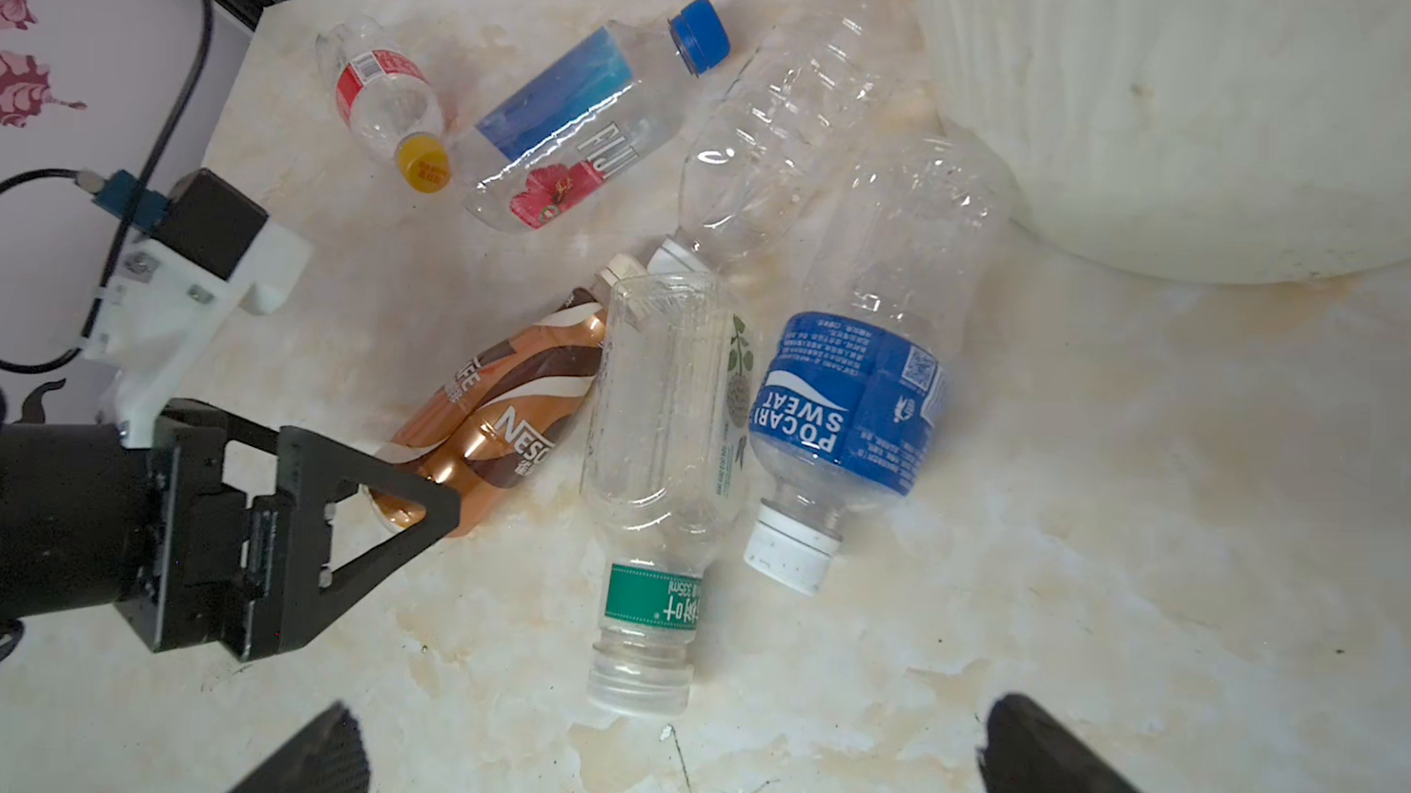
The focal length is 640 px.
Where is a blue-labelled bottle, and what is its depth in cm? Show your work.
Pixel: (854, 383)
Opposite edges: (787, 323), (946, 387)
Apparent size = √((946 - 787)² + (387 - 323)²) = 171 px
True size ≈ 6.0 cm
Depth = focal length × true size / apparent size = 640 × 6.0 / 171 = 22.5 cm
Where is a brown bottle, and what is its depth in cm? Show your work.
Pixel: (492, 423)
Opposite edges: (492, 346), (570, 424)
Apparent size = √((570 - 492)² + (424 - 346)²) = 110 px
True size ≈ 5.1 cm
Depth = focal length × true size / apparent size = 640 × 5.1 / 110 = 29.7 cm
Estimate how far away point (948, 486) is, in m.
0.256
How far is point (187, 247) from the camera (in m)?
0.237
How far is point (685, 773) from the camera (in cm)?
26.7
